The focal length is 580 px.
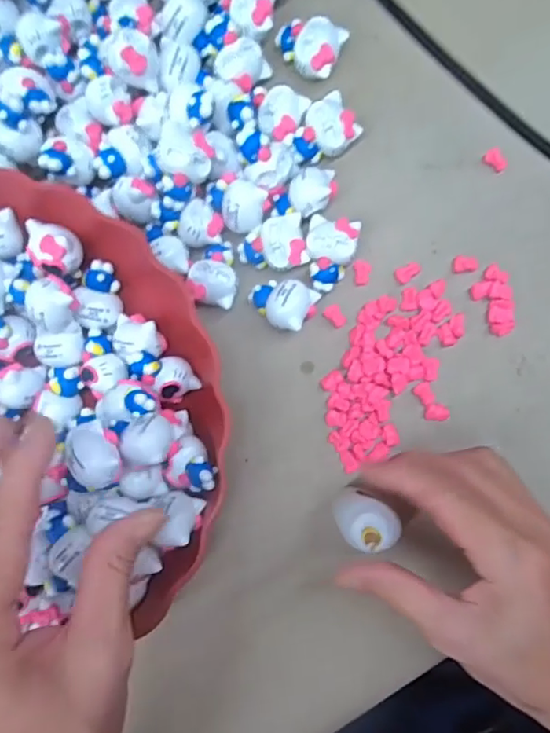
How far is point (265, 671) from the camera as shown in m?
0.292

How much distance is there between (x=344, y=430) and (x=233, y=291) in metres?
0.092

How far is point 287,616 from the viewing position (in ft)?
0.964

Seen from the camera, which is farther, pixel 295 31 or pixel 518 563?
pixel 295 31

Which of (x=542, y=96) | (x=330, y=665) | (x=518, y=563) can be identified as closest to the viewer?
(x=518, y=563)

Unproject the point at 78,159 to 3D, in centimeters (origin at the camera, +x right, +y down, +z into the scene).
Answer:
(-9.6, -10.0, 30.8)

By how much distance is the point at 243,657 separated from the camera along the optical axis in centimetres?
29.5

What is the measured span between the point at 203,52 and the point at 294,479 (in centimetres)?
22.6

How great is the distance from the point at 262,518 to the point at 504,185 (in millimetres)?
214

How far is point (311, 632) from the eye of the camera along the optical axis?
291 mm

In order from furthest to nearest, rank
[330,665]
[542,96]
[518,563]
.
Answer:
[542,96] > [330,665] > [518,563]

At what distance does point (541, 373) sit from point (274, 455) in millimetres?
145

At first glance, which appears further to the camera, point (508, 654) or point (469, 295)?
point (469, 295)

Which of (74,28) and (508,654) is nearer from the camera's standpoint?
(508,654)

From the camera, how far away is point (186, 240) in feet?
1.013

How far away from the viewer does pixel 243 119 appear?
11.93 inches

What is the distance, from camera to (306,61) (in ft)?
1.039

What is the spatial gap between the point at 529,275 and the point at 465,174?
0.063m

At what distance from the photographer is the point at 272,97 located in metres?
0.313

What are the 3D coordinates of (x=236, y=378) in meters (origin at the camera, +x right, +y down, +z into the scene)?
(-0.020, 0.008, 0.313)

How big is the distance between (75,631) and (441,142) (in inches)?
11.37

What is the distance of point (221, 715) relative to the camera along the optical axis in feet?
0.957

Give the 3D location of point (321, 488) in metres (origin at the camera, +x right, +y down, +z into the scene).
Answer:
(0.025, 0.066, 0.301)
